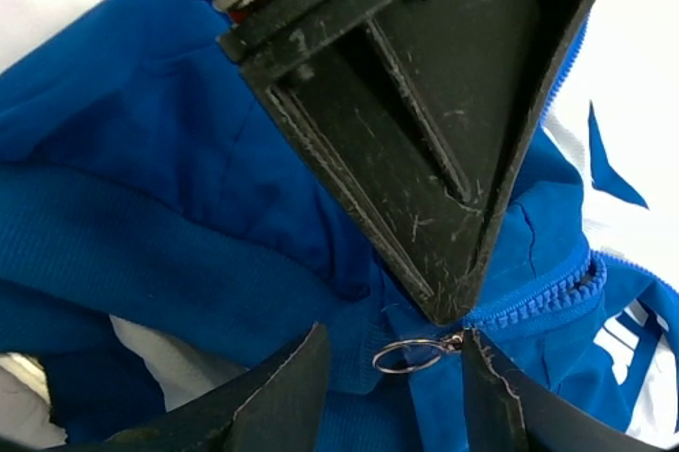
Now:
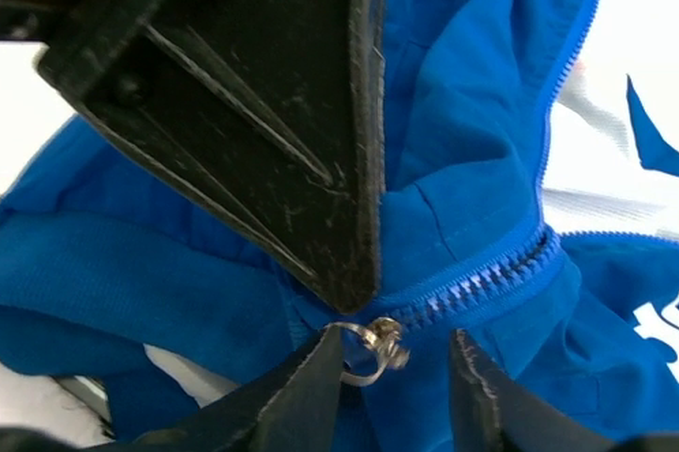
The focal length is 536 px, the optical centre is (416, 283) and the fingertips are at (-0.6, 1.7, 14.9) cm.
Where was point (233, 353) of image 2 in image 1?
[246, 339]
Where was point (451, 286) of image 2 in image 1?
[529, 301]
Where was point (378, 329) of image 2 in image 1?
[450, 340]
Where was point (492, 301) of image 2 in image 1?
[552, 315]
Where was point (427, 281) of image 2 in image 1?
[510, 295]
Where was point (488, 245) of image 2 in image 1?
[559, 263]
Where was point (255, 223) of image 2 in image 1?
[386, 231]
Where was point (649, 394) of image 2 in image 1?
[597, 395]
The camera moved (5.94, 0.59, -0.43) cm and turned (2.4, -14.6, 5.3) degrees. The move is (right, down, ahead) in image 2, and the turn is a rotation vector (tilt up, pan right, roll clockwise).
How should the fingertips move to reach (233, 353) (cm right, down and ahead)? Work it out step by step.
In image 1: (246, 339)
Lens distortion: small
Corrected for the turn = (246, 339) rotated by (-2.4, 14.6, -5.3) degrees = (394, 368)
Parallax in x = 394 − 233 = 161 px
Pixels from centre = 394 − 416 = -22 px
Depth = (focal length × move right − pixels from centre × move ahead) / parallax = (536 × 5.94 − (-22) × (-0.43)) / 161 = (3183.84 − 9.46) / 161 = 3174.38 / 161 = 19.7 cm
Right of the camera = (x − centre x) × depth / focal length = (233 − 416) × 19.7 / 536 = -6.7 cm
Down from the camera = (y − centre y) × depth / focal length = (353 − 283) × 19.7 / 536 = 2.6 cm
Offset = (right, down, depth) − fingertips = (-6.7, 2.6, 19.7) − (-0.6, 1.7, 14.9) = (-6.1, 0.9, 4.8) cm
Would closing now pinch that exact spot? no
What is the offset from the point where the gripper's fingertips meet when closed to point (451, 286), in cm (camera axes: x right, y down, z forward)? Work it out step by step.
In image 1: (529, 301)
Lens distortion: small
Corrected for the turn = (529, 301) rotated by (-2.4, 14.6, -5.3) degrees = (686, 308)
Parallax in x = 686 − 451 = 235 px
Pixels from centre = 686 − 416 = 270 px
Depth = (focal length × move right − pixels from centre × move ahead) / parallax = (536 × 5.94 − 270 × (-0.43)) / 235 = (3183.84 − (-116.1)) / 235 = 3299.94 / 235 = 14.0 cm
Right of the camera = (x − centre x) × depth / focal length = (451 − 416) × 14.0 / 536 = 0.9 cm
Down from the camera = (y − centre y) × depth / focal length = (286 − 283) × 14.0 / 536 = 0.1 cm
Offset = (right, down, depth) − fingertips = (0.9, 0.1, 14.0) − (-0.6, 1.7, 14.9) = (1.5, -1.6, -0.9) cm
Would closing now pinch that exact spot? maybe
